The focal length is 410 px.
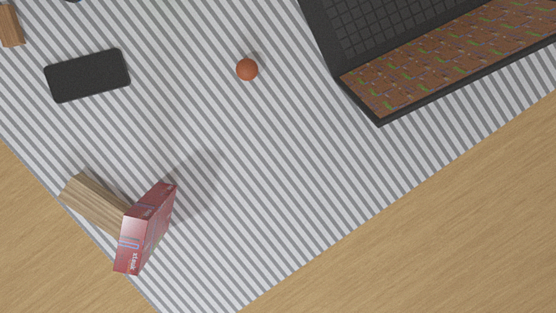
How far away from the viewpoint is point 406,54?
2.216 ft

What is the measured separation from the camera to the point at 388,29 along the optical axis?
2.333ft

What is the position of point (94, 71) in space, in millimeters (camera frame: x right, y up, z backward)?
(-324, 149, -718)

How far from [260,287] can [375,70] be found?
1.540 feet

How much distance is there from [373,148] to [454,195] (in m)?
0.81

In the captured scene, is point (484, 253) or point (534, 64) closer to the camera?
point (534, 64)

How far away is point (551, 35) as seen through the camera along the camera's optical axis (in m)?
0.54

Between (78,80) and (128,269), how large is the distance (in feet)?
1.15

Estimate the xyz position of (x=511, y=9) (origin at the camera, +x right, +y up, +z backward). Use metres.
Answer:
(0.367, 0.231, -0.643)

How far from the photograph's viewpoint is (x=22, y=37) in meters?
0.70

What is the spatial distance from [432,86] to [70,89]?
0.60m

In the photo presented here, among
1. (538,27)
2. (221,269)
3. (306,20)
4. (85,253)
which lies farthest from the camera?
(85,253)

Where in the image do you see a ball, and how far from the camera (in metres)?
(247, 69), 0.692 metres

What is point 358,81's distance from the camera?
0.67 meters

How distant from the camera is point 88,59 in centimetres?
71.4

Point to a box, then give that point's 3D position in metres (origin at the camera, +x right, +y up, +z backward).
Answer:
(144,228), at (-0.192, -0.103, -0.586)

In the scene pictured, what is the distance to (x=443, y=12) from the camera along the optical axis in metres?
0.71

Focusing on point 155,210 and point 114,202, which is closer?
point 155,210

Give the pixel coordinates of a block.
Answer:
(10, 27)

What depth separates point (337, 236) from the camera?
2.616 ft
